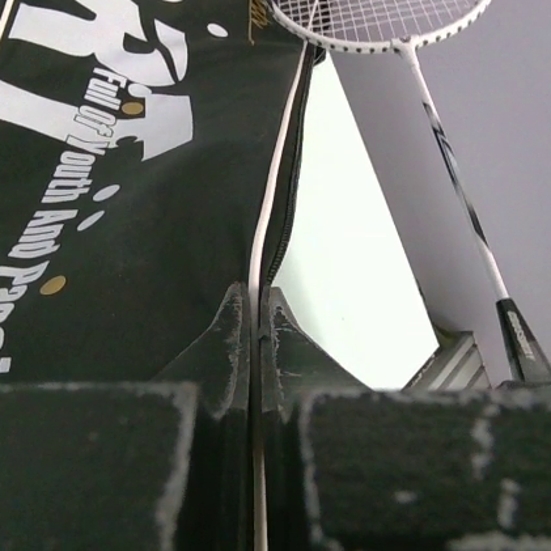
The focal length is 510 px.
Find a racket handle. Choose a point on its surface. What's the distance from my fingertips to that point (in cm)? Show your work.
Where the fingertips would meet: at (260, 295), depth ≈ 14.9 cm
Racket handle: at (526, 357), depth ≈ 23.8 cm
Ahead = object depth − fingertip depth = 23.8 − 14.9 = 8.9 cm
Right of the fingertips ≈ 12.5 cm
Down from the fingertips ≈ 4.1 cm
Distance = √(ahead² + right² + down²) = √(8.9² + 12.5² + 4.1²) = 15.9 cm
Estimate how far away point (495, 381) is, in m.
0.62
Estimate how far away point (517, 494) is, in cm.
2.9
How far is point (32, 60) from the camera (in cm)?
30.3
